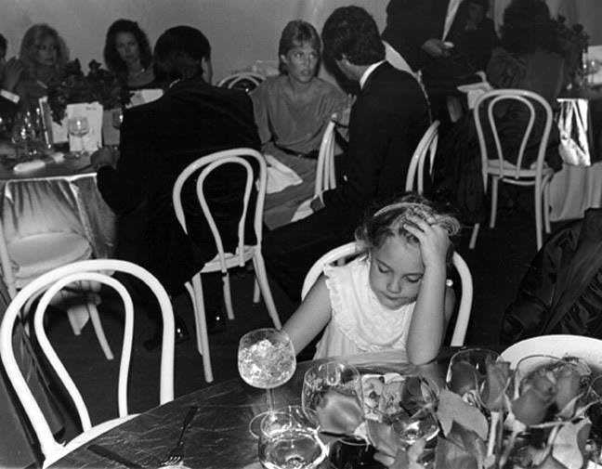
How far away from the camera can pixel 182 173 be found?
275 cm

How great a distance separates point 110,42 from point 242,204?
310cm

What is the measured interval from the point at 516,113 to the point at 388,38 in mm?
1540

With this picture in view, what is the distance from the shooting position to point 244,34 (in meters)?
5.94

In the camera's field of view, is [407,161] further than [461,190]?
No

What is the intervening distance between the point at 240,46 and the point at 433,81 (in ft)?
5.09

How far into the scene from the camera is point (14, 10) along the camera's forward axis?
5.54 metres

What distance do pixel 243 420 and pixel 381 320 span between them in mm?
596

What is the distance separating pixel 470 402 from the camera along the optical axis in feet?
3.09

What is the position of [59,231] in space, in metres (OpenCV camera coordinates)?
(-1.03, -0.01, 3.27)

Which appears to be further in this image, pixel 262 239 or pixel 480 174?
pixel 480 174

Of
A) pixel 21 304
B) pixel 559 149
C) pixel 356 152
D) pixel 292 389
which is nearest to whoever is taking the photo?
pixel 292 389

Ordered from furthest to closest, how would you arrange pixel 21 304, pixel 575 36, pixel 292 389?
1. pixel 575 36
2. pixel 21 304
3. pixel 292 389

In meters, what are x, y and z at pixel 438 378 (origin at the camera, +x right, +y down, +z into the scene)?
(0.25, 0.26, 1.39)

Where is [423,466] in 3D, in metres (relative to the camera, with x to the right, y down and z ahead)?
(0.12, 0.23, 0.76)

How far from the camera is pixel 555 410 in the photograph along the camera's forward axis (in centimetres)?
75

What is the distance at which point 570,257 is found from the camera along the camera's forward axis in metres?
1.79

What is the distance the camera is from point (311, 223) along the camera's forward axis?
3.01 metres

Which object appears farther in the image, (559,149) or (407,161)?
(559,149)

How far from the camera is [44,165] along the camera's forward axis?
324cm

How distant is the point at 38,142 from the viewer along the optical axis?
3.48m

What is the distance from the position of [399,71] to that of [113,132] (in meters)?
1.40

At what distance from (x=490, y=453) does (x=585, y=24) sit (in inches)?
204
